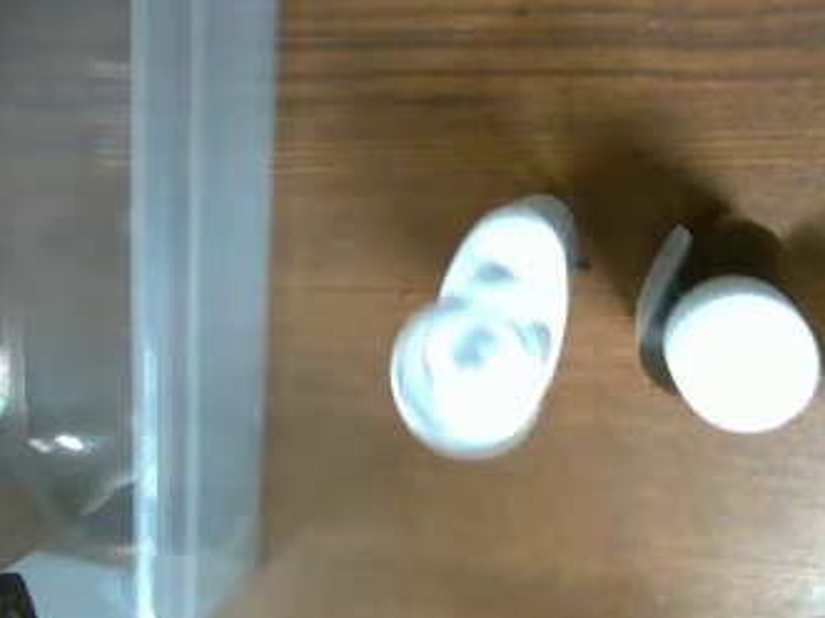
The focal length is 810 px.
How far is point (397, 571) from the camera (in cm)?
33.0
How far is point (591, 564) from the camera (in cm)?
31.0
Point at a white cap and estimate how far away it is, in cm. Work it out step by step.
Position in the image: (741, 342)
Edges: (683, 298), (798, 412)
Size in the image = √((798 - 683)² + (412 - 298)²) = 162 px
Physical size ≈ 3.5 cm
Depth = focal length × physical size / size in the image = 810 × 3.5 / 162 = 17.5 cm
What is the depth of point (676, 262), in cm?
22.7
